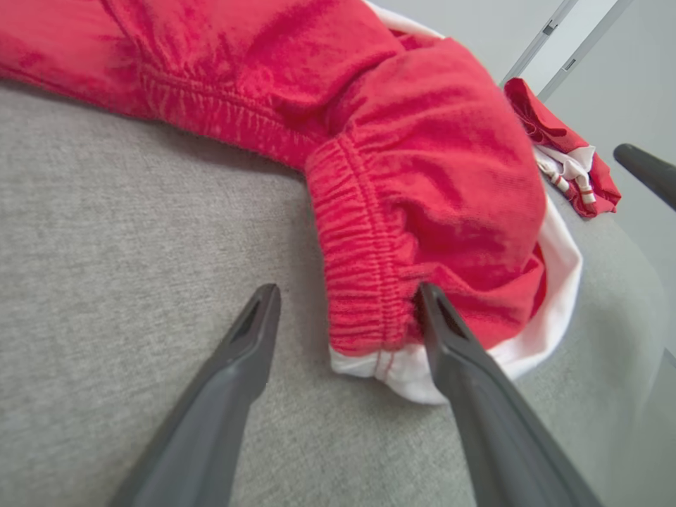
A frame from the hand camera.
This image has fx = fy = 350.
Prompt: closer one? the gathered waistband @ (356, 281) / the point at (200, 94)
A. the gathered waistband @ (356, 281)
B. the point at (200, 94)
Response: A

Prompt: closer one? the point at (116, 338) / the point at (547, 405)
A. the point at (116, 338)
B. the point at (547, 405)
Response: A

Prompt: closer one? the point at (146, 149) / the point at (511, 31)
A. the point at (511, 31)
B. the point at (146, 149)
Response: B

